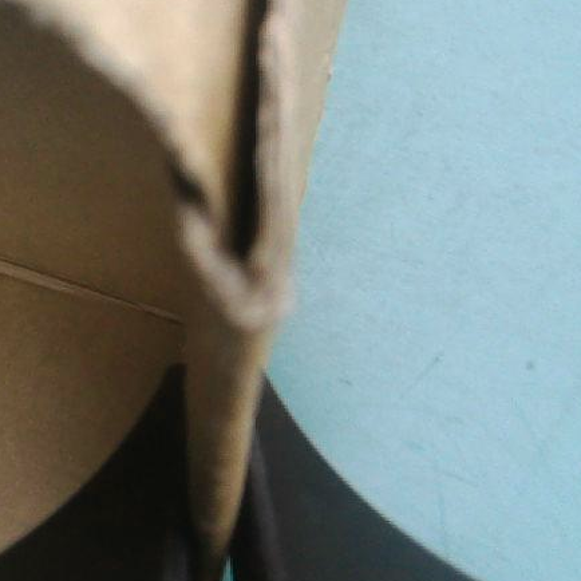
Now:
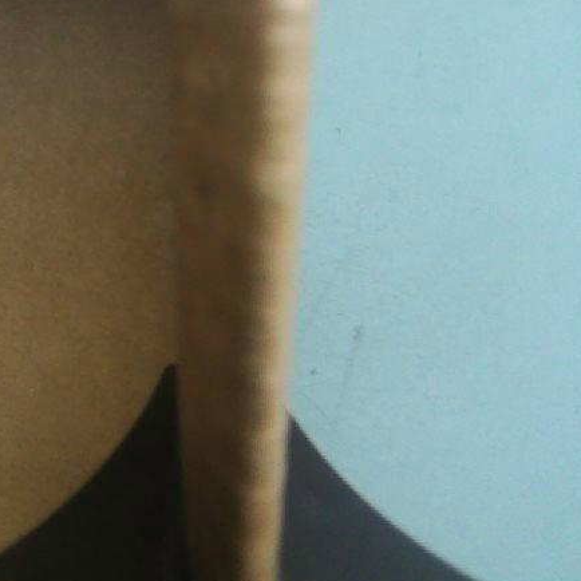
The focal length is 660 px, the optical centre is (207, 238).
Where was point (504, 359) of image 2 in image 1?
out of view
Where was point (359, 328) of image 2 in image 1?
out of view
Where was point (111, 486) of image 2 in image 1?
on the gripper
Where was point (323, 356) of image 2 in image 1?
[555, 355]
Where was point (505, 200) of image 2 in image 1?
out of view
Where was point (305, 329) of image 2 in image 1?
[537, 307]
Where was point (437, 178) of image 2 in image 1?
out of view
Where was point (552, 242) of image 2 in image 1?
out of view
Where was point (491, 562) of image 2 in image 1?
out of view
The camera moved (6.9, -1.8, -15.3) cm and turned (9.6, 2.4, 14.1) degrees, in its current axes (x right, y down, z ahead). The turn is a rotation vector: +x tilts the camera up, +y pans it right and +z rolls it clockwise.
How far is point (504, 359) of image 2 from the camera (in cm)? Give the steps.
Match in image 1: out of view, so can't triangulate
Depth by eye ≈ 41.7 cm
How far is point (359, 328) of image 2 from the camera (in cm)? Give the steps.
Match in image 1: out of view, so can't triangulate
Depth by eye ≈ 42.6 cm
